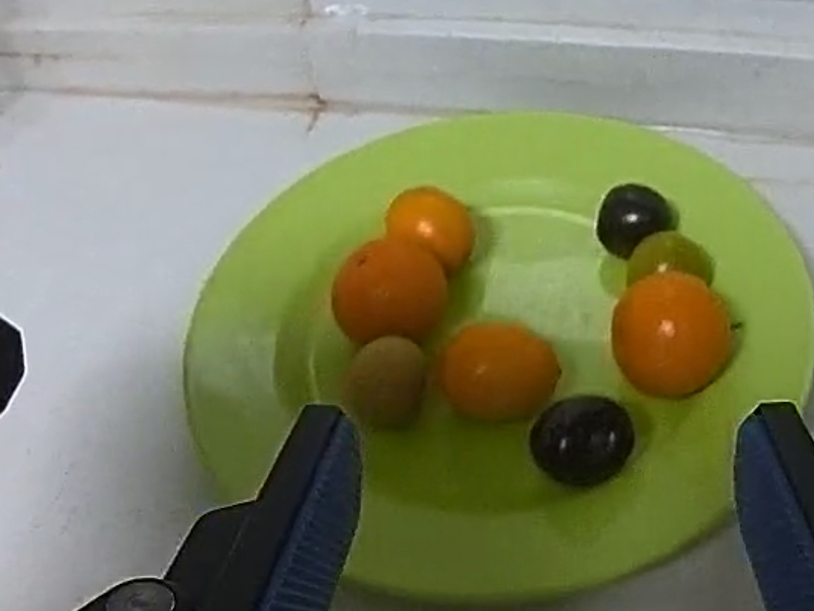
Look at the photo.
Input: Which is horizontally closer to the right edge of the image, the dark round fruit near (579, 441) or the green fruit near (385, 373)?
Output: the dark round fruit
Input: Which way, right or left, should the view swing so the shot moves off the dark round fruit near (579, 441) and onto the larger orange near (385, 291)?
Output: left
